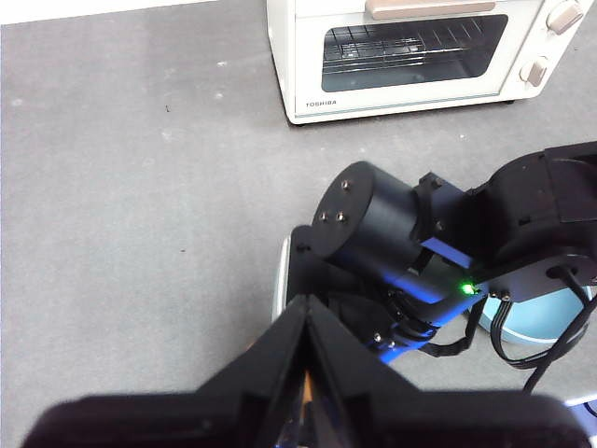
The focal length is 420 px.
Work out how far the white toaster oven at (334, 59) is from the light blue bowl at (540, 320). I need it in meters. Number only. 0.362
